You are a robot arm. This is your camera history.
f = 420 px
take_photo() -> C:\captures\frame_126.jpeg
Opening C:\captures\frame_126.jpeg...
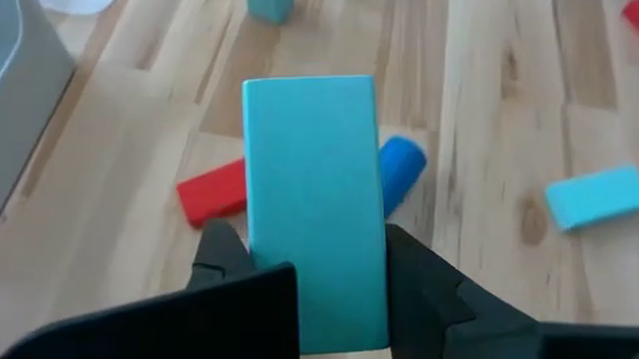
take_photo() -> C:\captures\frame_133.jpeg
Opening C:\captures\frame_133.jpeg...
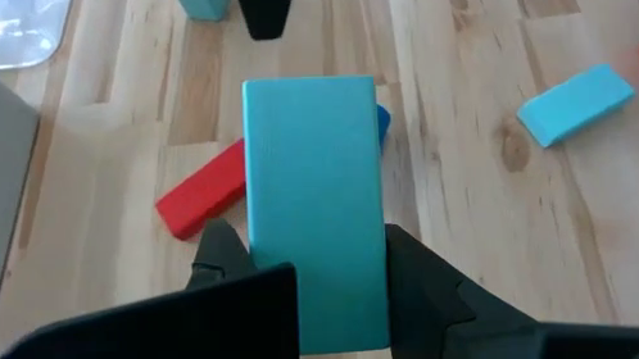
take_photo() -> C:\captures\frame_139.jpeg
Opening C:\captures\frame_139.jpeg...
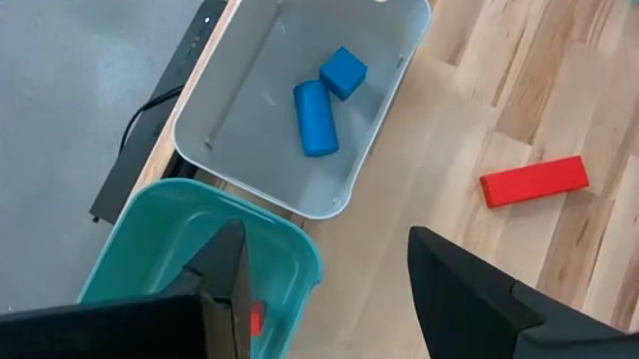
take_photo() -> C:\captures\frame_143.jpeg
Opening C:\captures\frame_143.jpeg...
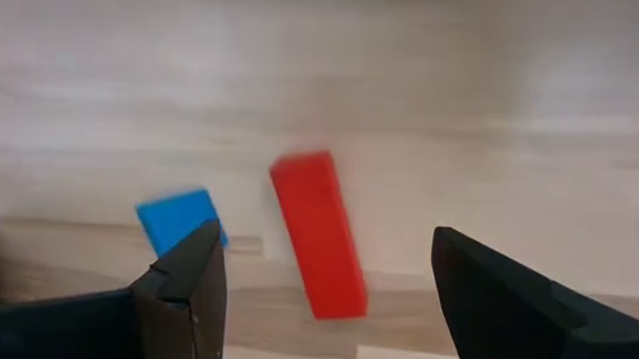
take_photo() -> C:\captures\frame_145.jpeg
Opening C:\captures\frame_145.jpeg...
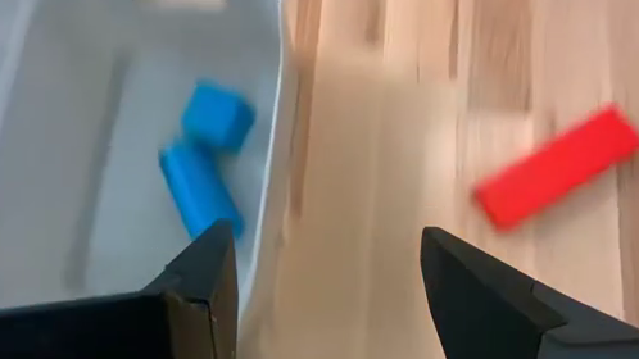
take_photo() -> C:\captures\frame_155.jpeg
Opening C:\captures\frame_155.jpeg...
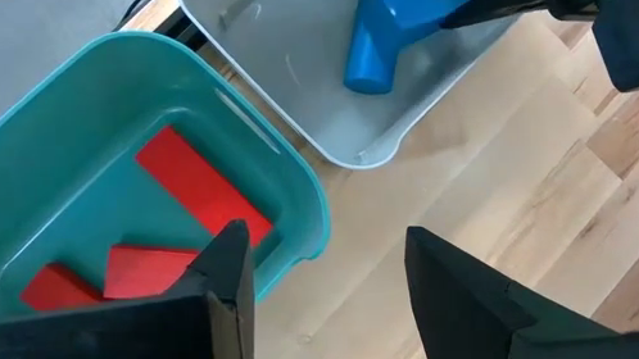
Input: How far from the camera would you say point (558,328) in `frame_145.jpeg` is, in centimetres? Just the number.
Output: 5.8
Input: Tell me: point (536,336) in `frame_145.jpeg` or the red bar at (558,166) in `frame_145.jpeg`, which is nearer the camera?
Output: point (536,336) in `frame_145.jpeg`
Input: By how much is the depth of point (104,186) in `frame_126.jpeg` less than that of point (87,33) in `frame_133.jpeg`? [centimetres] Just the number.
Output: 7.3
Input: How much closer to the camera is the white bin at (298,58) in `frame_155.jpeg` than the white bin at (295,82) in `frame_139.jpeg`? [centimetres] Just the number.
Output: 11.0
